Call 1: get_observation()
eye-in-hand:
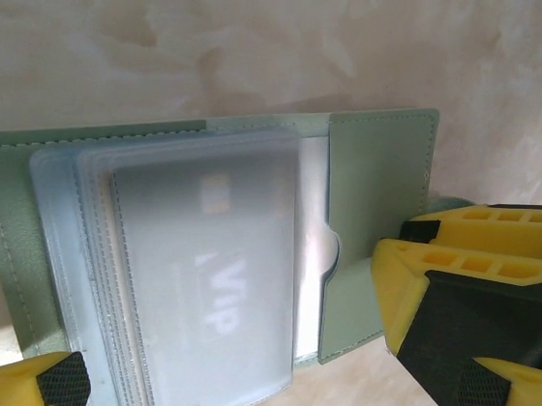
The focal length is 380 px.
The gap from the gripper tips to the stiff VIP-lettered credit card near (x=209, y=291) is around 1.3 inches.
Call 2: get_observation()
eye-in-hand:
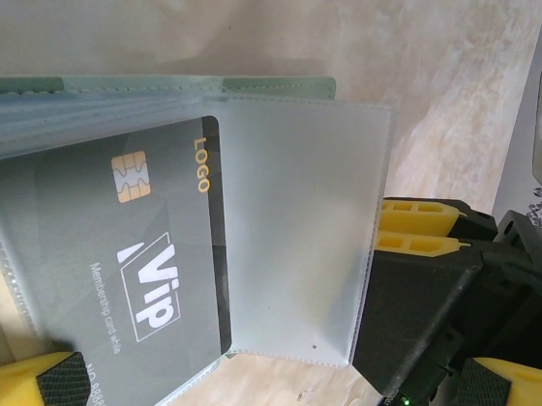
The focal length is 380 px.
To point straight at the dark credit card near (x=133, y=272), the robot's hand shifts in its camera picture up.
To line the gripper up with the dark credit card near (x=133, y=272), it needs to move 1.5 inches to the left.
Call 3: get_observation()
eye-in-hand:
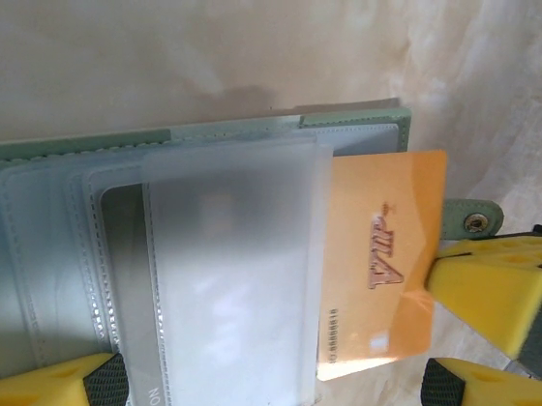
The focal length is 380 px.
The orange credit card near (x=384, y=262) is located 2.8 inches from the end effector's fingertips.
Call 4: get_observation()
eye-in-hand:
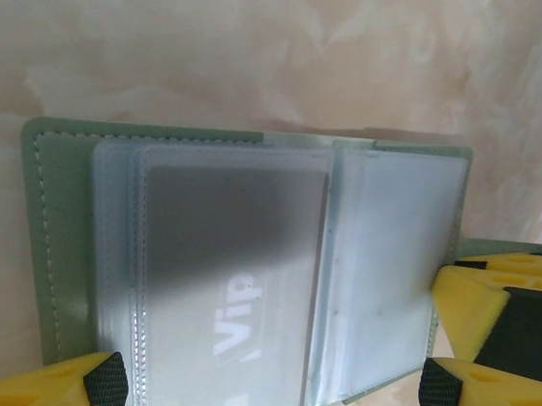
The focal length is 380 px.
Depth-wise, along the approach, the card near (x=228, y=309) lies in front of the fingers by 0.8 inches.
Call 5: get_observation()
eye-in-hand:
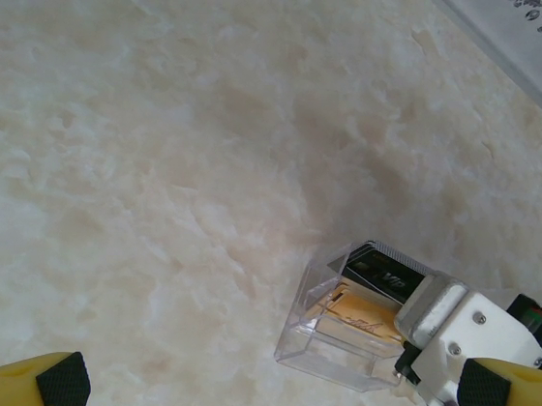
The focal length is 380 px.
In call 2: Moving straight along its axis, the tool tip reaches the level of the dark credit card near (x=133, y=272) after 0.7 inches.
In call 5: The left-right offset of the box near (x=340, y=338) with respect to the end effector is 2.6 inches to the right.
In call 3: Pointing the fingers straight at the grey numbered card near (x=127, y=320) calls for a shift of 1.4 inches to the left and 0.5 inches up.
